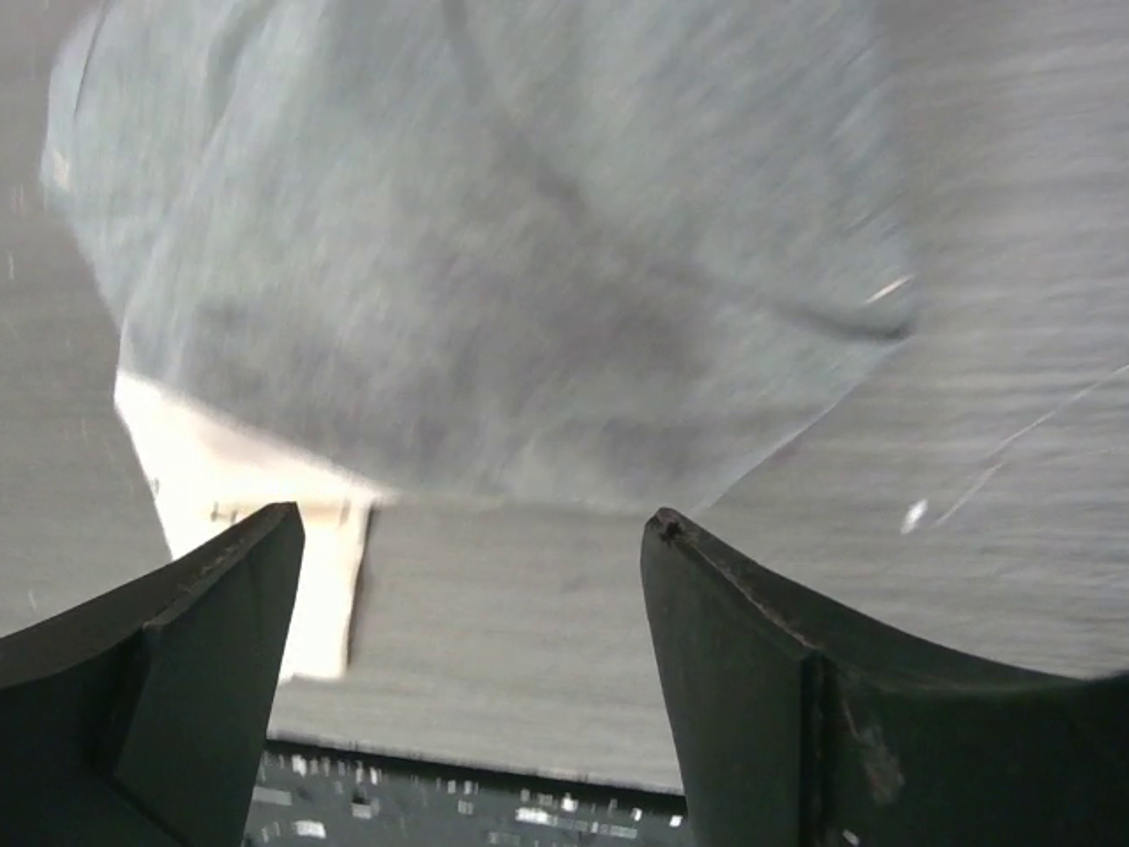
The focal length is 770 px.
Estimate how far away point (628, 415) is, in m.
0.208
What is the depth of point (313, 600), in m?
0.257
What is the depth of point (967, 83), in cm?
16.5
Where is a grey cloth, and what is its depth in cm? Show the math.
Location: (493, 239)
Opposite edges: (87, 254), (907, 254)
Apparent size = 907 − 87 = 820 px
Real size ≈ 23.5 cm
Distance from the camera = focal length × real size / apparent size = 770 × 23.5 / 820 = 22.1 cm
